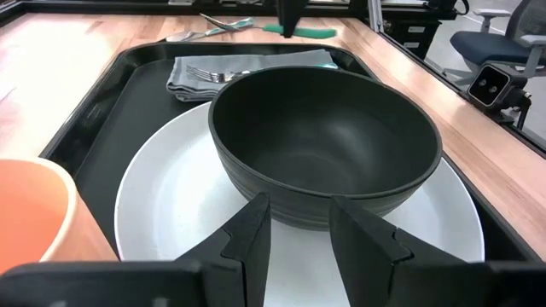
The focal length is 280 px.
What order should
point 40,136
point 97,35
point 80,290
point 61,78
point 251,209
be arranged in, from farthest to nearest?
point 97,35, point 61,78, point 40,136, point 251,209, point 80,290

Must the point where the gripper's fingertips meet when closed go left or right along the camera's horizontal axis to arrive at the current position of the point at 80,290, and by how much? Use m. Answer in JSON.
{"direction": "left", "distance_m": 0.035}

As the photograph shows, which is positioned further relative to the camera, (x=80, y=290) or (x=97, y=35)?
(x=97, y=35)

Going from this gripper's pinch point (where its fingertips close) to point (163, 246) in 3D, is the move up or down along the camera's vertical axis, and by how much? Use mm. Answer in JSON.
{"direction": "down", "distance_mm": 43}

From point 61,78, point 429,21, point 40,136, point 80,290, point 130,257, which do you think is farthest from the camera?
point 429,21

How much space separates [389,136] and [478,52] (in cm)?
195.7

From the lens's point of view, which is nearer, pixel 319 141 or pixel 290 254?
pixel 290 254

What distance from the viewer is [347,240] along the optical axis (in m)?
0.084

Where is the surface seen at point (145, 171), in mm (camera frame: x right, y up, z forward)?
(-105, -13, 222)

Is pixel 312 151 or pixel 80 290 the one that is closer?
pixel 80 290

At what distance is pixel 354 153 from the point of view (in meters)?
0.234

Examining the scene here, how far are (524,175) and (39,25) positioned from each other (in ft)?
2.633

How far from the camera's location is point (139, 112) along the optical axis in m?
0.329

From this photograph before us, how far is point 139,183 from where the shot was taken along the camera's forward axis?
0.211 meters

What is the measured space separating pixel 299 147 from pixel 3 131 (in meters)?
0.312

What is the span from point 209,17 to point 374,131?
1.704ft

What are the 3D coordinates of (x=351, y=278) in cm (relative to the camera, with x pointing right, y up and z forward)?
(2.3, -3.6, 8.1)

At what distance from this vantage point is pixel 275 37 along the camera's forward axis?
544 mm

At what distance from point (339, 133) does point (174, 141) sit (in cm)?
15.0

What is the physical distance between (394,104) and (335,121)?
0.051 metres

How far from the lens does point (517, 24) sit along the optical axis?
6.454 ft

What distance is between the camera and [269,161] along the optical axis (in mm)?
234

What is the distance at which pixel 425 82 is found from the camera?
44.0cm

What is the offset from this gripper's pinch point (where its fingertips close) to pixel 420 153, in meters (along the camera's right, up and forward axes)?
(0.087, 0.021, 0.075)

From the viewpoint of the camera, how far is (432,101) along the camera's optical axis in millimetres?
394

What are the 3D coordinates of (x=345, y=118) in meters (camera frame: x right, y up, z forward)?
(0.061, 0.033, 0.240)

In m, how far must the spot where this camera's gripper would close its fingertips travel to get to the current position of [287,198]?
0.032
